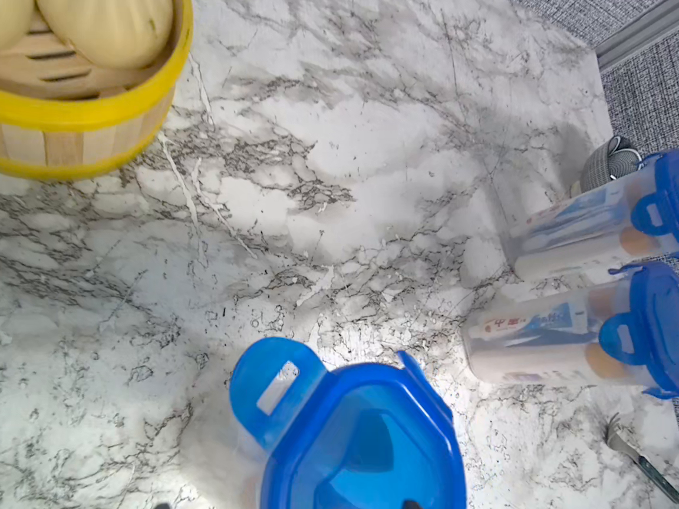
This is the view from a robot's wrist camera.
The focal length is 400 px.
Query: distance camera point (507,165)
Result: 51.1 cm
Query: Is the orange-capped bottle at (597,358) nearer to the point the photo was taken from than point (413,17)? (yes/no)
Result: yes
Query: Find the distance between the toothpaste tube at (539,323) and the camera.
Result: 34.2 cm
Query: Am I right that point (253,337) is closer to the camera than point (436,127), or not? (yes/no)
Result: yes
Query: How far is the toothpaste tube at (539,323) away from point (17,271)?
Result: 36.5 cm
Query: How far from the orange-capped bottle at (597,358) is point (253,337)?
Result: 24.3 cm
Query: Is point (224,197) at a shallower depth than point (483,132)? (yes/no)
Result: yes
